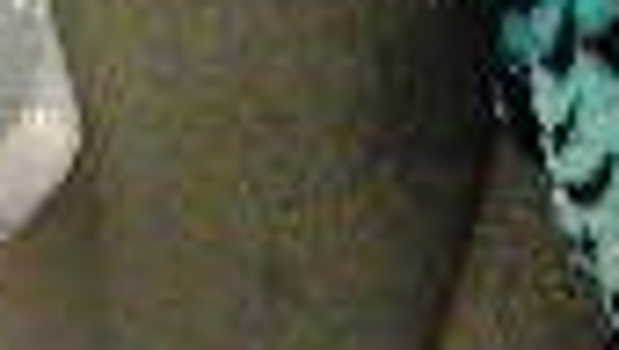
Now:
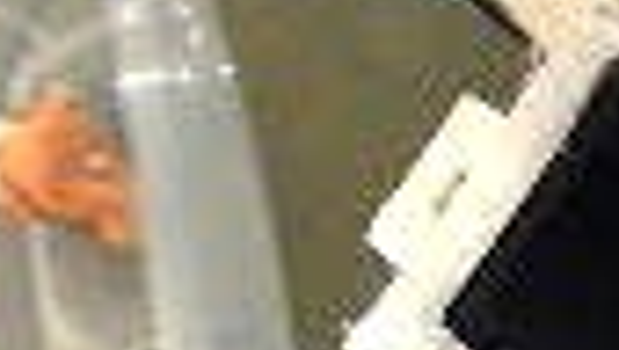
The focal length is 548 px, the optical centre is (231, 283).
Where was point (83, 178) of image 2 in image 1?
out of view
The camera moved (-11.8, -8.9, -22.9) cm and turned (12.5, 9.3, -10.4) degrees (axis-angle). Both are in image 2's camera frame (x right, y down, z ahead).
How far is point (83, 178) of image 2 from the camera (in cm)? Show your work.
Match in image 1: out of view, so can't triangulate
Depth ≈ 42.8 cm
